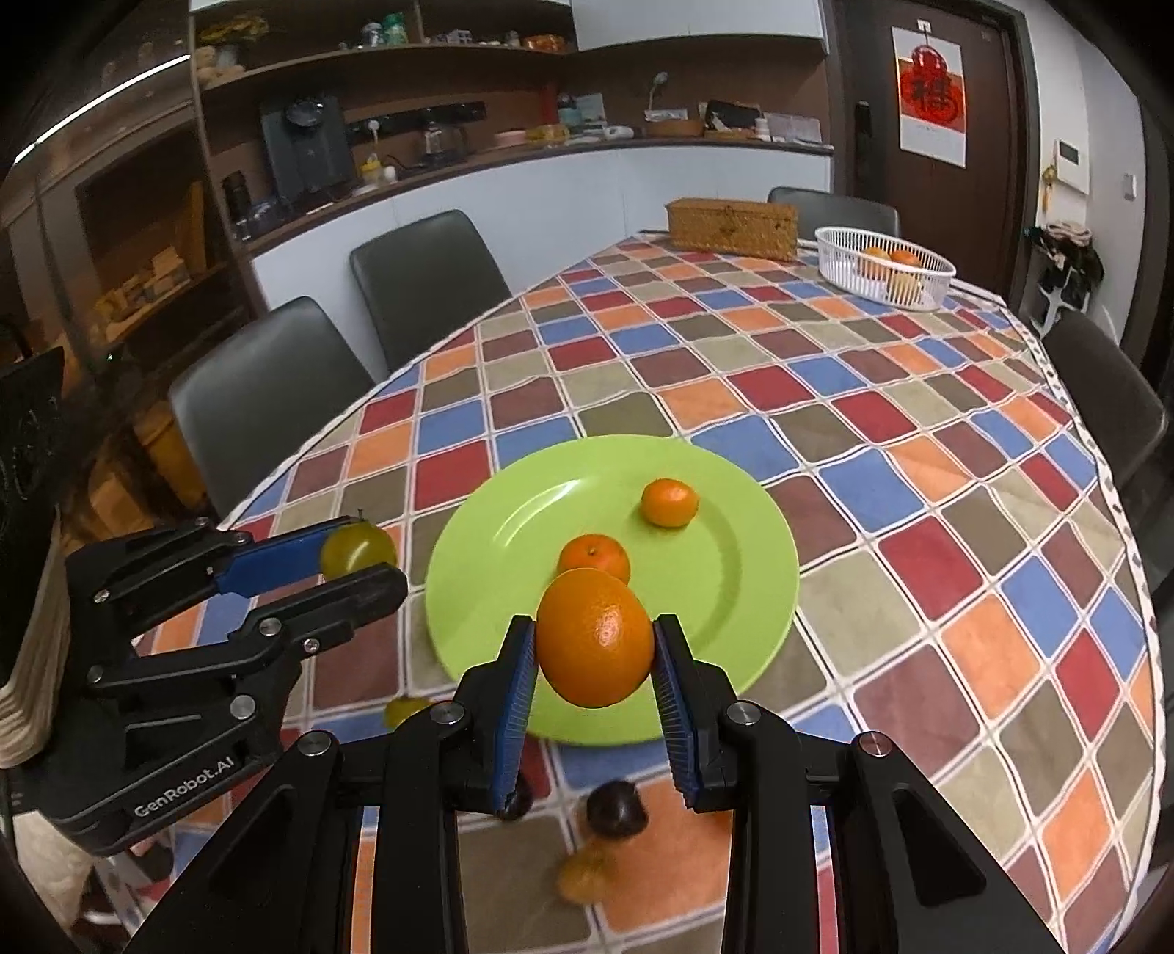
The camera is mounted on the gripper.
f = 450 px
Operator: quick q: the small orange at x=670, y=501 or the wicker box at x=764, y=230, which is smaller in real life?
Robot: the small orange
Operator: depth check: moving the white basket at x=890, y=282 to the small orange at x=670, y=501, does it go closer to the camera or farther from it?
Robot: closer
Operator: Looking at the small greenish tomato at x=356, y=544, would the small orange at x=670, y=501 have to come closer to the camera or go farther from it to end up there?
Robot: closer
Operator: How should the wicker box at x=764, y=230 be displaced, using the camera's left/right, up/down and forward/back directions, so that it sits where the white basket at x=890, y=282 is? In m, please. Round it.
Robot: right by 0.13 metres, down by 0.18 metres, back by 0.17 metres
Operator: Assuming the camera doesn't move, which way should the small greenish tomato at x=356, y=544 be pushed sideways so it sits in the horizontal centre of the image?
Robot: right
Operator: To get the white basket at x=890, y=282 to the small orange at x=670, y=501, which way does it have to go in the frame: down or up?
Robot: down
